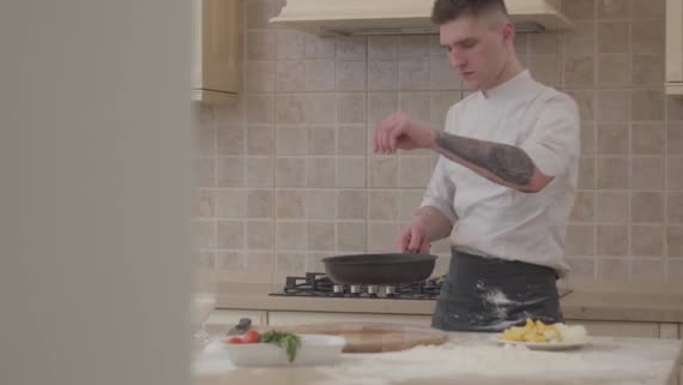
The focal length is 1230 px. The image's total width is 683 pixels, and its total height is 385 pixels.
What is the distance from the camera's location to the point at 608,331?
377cm

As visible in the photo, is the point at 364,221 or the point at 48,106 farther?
the point at 364,221

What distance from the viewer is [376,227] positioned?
4.49 metres

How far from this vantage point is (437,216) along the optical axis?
3.37 metres

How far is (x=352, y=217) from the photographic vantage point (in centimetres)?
451

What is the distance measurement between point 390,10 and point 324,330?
139 cm

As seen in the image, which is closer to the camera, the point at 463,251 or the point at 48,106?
the point at 48,106

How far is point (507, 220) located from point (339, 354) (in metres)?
0.81

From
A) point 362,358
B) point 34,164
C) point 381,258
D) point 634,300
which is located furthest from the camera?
point 634,300

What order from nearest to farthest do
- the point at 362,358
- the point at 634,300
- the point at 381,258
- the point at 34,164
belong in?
1. the point at 34,164
2. the point at 362,358
3. the point at 381,258
4. the point at 634,300

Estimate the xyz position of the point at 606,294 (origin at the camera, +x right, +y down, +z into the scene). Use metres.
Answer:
(0.89, 0.34, 4.16)

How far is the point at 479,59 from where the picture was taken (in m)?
3.26

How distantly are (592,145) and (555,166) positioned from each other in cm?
127

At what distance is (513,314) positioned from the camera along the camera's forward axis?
318 centimetres

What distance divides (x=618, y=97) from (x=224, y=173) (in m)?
1.46

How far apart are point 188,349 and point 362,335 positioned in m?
2.44

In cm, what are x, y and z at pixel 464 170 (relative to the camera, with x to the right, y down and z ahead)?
(33, -6, 330)

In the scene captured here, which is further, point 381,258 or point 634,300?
point 634,300

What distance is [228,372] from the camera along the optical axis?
8.07ft

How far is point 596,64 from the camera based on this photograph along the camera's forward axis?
168 inches

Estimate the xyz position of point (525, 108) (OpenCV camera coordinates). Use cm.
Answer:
(48, -22, 324)

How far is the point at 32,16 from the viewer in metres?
0.39

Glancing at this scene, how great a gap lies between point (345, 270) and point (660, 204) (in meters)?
1.61
